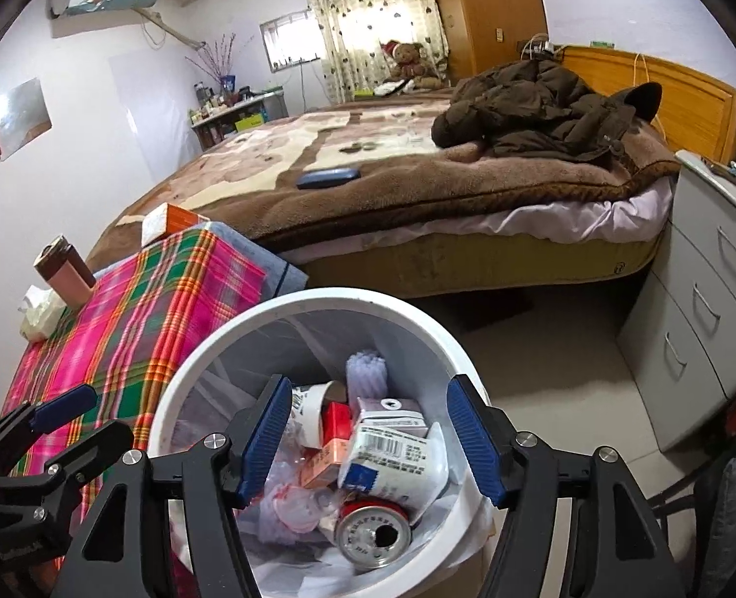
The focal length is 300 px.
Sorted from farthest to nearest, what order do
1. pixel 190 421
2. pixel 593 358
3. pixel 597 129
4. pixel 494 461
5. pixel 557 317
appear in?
pixel 557 317
pixel 593 358
pixel 597 129
pixel 190 421
pixel 494 461

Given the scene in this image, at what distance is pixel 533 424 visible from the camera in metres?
0.563

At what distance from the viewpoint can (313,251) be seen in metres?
0.543

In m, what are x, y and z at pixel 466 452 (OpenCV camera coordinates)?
(0.033, 0.052, 0.089)

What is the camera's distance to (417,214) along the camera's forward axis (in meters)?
0.492

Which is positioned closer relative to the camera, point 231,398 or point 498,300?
point 231,398

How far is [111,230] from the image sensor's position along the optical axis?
70.5 cm

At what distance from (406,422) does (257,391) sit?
0.496ft

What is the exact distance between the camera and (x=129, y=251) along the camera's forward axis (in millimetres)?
596

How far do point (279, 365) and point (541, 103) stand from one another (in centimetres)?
75.1

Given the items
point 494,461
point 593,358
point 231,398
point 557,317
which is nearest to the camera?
point 494,461

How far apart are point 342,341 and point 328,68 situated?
2529 millimetres

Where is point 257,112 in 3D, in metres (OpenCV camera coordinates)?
(-0.871, -1.486, 1.959)

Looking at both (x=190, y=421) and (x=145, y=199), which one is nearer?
(x=190, y=421)

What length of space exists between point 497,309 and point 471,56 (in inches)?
61.11

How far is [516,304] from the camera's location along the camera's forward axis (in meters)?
0.818

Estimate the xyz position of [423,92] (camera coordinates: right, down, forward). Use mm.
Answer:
(322, -1194, 1437)

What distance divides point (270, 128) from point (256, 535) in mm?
1703

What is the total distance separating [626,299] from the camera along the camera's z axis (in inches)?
29.00

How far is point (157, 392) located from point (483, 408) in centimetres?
25.5

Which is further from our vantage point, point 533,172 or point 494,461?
point 533,172

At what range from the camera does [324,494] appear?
0.230 metres

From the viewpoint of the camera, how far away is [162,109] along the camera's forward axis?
151.8 centimetres
